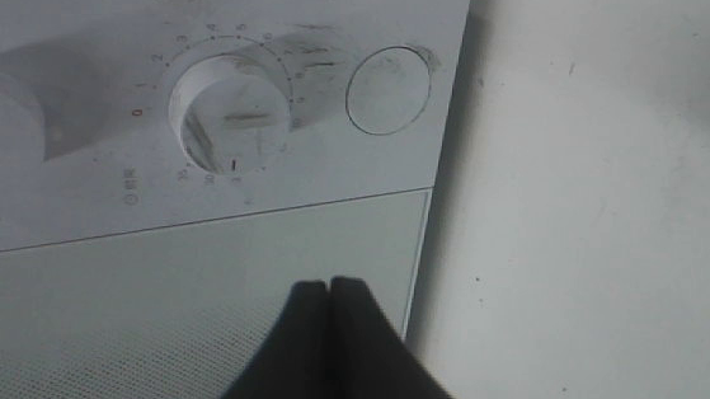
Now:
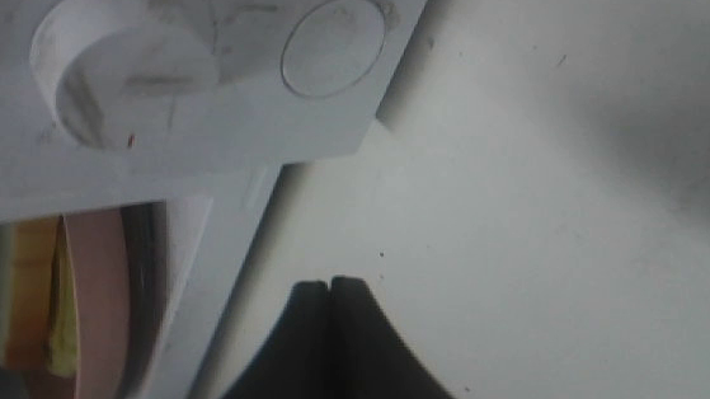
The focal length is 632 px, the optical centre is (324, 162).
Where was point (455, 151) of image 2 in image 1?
[513, 166]
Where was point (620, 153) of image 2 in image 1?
[628, 129]
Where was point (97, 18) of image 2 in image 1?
[203, 77]
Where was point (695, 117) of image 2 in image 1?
[672, 83]
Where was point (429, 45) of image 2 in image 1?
[480, 84]
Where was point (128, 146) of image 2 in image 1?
[233, 169]
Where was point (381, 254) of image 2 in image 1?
[475, 276]
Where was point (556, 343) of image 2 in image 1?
[619, 315]
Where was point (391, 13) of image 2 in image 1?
[431, 58]
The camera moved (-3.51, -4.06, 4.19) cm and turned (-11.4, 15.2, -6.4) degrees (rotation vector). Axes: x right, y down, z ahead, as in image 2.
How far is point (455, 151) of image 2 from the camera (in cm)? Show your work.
In image 1: (513, 166)
Lens distortion: small
Without the rotation = (513, 166) rotated by (11.4, -15.2, 6.4) degrees = (347, 52)
Parallax in x = 347 - 455 = -108 px
Pixels from centre = 347 - 324 = 23 px
Depth = (focal length * move right - pixels from centre * move ahead) / parallax = (632 * (-3.51) - 23 * 4.19) / (-108) = (-2218.32 - 96.37) / (-108) = -2314.69 / (-108) = 21.4 cm
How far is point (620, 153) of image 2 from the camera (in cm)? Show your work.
In image 1: (628, 129)
Lens distortion: small
Without the rotation = (628, 129) rotated by (11.4, -15.2, 6.4) degrees = (454, 31)
Parallax in x = 454 - 620 = -166 px
Pixels from centre = 454 - 324 = 130 px
Depth = (focal length * move right - pixels from centre * move ahead) / parallax = (632 * (-3.51) - 130 * 4.19) / (-166) = (-2218.32 - 544.7) / (-166) = -2763.02 / (-166) = 16.6 cm
